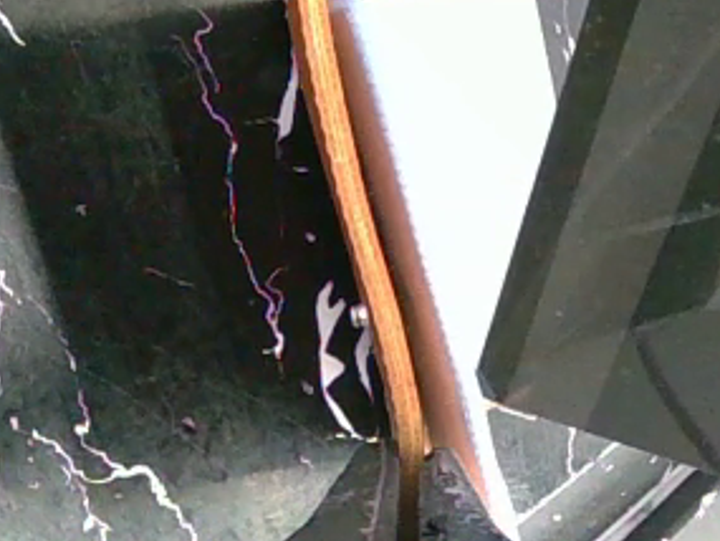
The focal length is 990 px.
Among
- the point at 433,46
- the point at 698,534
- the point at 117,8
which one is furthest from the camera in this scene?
the point at 698,534

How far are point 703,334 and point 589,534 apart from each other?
17.9cm

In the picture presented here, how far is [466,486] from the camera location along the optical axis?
119mm

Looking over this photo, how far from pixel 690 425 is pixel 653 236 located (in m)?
0.031

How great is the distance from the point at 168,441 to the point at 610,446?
0.503ft

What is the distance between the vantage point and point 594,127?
4.69 inches

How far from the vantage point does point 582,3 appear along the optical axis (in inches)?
10.72

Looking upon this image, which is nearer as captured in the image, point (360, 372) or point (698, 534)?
point (360, 372)

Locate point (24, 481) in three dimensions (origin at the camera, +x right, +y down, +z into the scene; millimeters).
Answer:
(-57, 36, 170)

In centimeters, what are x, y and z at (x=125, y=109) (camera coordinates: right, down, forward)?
(-4.2, -2.8, 18.0)

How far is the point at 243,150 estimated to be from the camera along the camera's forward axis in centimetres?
19.8

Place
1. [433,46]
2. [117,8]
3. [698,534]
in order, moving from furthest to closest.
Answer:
[698,534] → [433,46] → [117,8]

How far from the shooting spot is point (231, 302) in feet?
0.647

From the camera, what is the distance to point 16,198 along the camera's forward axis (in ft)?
0.550

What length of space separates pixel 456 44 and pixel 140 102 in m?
0.068

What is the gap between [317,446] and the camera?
8.40 inches

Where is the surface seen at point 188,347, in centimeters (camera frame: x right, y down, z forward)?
(-3.3, 1.5, 19.1)

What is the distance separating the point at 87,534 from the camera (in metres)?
0.178

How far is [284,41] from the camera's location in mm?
204

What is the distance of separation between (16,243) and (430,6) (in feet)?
0.313

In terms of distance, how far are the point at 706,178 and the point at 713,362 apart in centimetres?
2.8

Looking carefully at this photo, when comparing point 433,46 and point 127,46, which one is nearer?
point 127,46

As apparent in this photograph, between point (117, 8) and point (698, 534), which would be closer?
point (117, 8)
